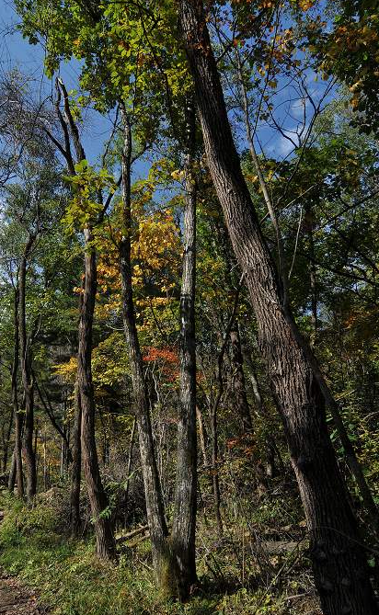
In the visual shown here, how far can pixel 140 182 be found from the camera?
646 centimetres

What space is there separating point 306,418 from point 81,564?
19.9ft

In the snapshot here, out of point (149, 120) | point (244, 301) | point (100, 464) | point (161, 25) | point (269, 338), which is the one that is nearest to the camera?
point (269, 338)

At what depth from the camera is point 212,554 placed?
5560 millimetres

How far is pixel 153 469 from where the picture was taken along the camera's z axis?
20.6 feet

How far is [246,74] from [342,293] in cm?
545

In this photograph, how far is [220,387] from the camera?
24.5 feet

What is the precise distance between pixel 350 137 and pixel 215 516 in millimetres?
15675

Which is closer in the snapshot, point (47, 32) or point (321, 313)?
point (47, 32)

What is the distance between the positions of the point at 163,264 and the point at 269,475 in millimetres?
5580

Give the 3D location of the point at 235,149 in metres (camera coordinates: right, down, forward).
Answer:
(0.42, -1.47, 4.02)

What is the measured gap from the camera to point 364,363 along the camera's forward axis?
10.6 m

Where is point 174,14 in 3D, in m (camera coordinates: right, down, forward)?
(-0.19, -3.55, 5.24)

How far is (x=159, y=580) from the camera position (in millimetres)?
5350

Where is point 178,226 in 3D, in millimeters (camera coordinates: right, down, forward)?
(-262, -1978, 10478)

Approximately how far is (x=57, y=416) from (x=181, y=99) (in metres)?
25.4

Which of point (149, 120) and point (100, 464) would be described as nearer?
point (149, 120)

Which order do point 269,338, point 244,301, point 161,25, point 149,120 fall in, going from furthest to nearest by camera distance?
point 244,301 → point 149,120 → point 161,25 → point 269,338

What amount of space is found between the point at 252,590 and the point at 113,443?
1661 centimetres

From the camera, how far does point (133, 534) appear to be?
327 inches

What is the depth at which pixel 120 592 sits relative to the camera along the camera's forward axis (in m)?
5.46

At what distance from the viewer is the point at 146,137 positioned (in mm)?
6930

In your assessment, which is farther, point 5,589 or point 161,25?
point 5,589
